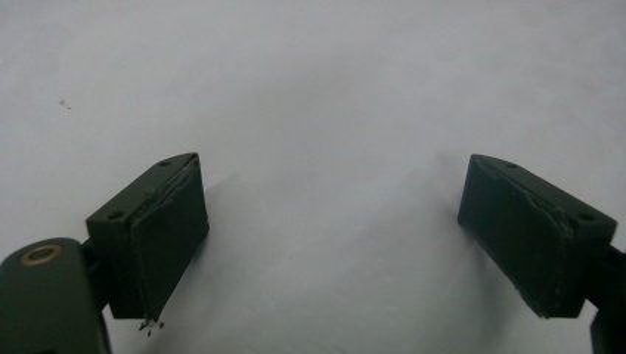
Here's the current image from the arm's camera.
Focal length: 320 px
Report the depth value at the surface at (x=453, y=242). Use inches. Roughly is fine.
4 in
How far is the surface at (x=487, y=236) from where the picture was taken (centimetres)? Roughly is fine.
8 cm
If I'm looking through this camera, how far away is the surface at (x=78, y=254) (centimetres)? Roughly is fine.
6 cm
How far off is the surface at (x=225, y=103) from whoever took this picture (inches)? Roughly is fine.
5 in
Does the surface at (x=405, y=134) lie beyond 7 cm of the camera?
yes
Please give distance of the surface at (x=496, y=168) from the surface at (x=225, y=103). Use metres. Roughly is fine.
0.09 m
